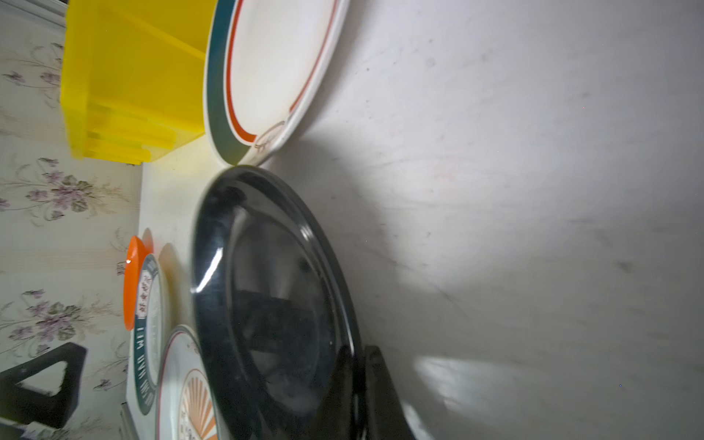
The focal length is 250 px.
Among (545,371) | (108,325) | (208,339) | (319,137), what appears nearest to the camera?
(545,371)

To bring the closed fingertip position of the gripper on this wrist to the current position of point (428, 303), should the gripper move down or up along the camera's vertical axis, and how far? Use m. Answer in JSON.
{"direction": "up", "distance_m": 0.022}

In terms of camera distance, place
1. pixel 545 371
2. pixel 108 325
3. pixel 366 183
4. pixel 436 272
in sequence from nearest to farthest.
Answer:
1. pixel 545 371
2. pixel 436 272
3. pixel 366 183
4. pixel 108 325

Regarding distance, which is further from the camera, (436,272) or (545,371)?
(436,272)

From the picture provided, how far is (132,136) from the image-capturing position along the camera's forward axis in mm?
268

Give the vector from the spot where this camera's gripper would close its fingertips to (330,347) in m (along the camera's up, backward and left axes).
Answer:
(-0.003, -0.015, 0.010)

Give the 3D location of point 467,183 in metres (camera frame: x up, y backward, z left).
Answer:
(0.010, -0.078, -0.035)

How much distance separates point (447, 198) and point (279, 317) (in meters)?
0.107

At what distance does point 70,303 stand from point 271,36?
65.1 cm

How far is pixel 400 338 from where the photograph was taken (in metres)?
0.094

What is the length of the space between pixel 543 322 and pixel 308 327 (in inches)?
3.69

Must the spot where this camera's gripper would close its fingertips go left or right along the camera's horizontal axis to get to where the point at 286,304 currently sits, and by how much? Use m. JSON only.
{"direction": "left", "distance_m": 0.036}

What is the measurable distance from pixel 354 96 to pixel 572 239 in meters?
0.093

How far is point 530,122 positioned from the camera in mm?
68

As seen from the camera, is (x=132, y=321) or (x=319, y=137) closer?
(x=319, y=137)

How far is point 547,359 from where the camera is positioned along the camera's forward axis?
65 mm

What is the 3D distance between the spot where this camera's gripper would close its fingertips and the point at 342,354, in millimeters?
12

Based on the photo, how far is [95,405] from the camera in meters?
0.497

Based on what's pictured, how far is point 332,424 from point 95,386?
0.736m

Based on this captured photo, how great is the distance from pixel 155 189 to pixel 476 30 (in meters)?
0.526

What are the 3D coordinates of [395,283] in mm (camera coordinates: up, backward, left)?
(-24, -96, -15)

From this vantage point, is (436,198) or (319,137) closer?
(436,198)

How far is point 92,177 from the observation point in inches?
20.45

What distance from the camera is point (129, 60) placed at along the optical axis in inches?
7.59

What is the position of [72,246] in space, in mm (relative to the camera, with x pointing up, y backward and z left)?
(-53, -491, 567)

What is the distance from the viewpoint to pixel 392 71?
9.9 centimetres

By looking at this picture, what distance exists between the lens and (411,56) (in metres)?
0.094
